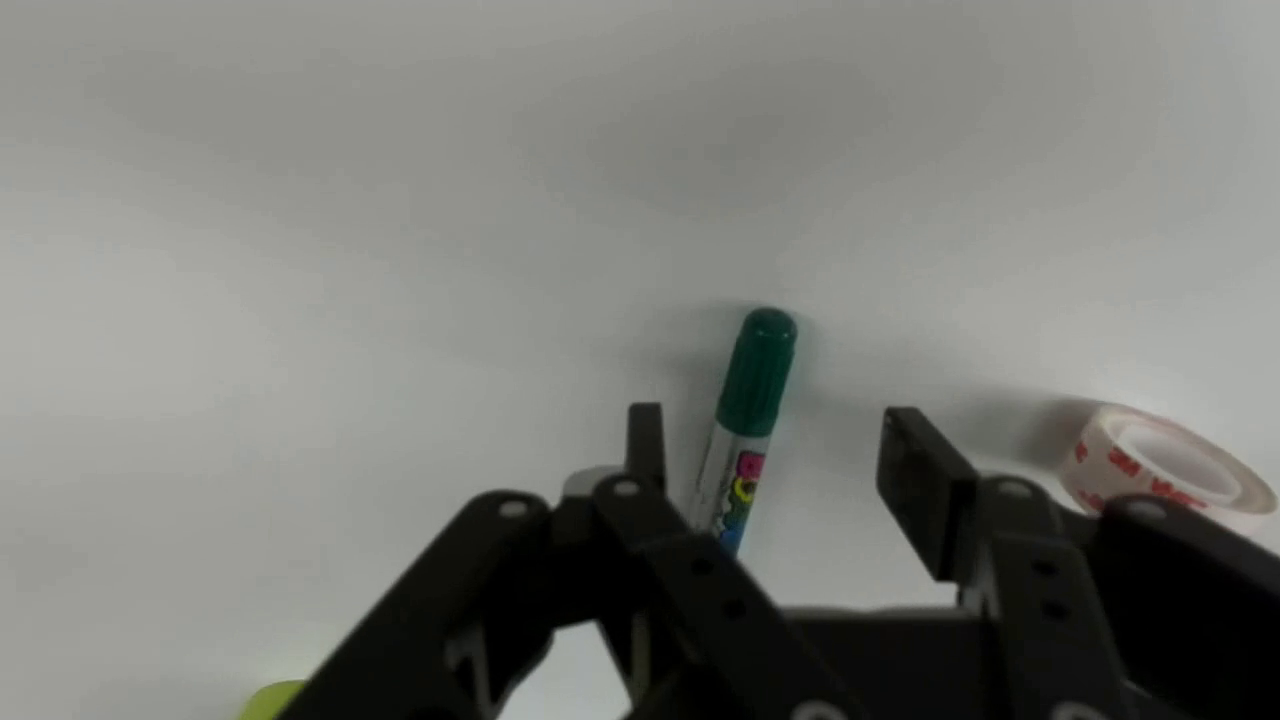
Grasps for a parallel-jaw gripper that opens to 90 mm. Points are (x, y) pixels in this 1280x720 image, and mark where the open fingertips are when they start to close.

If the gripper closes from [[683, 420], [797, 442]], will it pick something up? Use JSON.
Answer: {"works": true}

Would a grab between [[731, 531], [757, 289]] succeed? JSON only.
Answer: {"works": true}

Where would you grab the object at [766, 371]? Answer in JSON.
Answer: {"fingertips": [[677, 405], [808, 433]]}

